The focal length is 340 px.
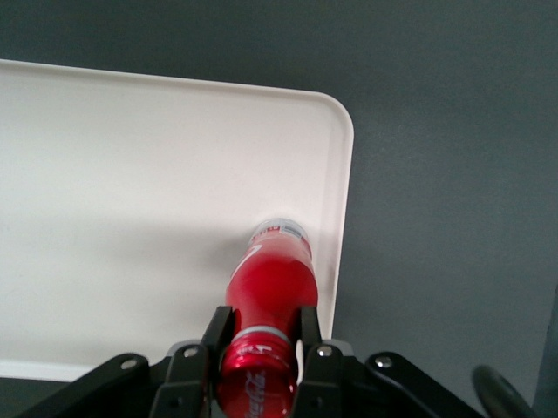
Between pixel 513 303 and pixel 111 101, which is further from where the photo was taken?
pixel 513 303

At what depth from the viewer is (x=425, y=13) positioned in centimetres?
27.7

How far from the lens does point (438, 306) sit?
0.983 feet

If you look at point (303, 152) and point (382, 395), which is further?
point (303, 152)

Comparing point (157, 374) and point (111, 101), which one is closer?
point (157, 374)

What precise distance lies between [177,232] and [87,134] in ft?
0.358

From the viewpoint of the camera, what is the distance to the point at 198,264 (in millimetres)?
289

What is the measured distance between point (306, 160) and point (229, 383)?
7.91 inches

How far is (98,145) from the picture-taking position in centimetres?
27.7

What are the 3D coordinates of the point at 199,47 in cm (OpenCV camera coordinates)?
(-6.9, -13.3, 27.3)

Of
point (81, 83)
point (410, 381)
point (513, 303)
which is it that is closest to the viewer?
point (410, 381)

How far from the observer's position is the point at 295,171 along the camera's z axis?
28.4 centimetres

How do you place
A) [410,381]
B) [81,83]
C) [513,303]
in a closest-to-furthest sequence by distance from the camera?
[410,381] → [81,83] → [513,303]

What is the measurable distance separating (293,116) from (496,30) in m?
0.186

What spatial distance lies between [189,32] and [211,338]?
24.9cm

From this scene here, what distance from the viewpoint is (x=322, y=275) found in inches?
11.46

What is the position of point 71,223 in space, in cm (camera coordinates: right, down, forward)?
(-17.8, 1.2, 28.2)

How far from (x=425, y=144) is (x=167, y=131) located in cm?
21.7

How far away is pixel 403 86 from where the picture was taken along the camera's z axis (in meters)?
0.281

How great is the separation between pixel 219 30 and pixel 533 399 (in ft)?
1.424

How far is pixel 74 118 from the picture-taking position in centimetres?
27.4

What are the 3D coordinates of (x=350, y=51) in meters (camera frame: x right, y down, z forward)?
(0.056, -0.131, 0.277)

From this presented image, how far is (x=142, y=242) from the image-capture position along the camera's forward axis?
0.936ft
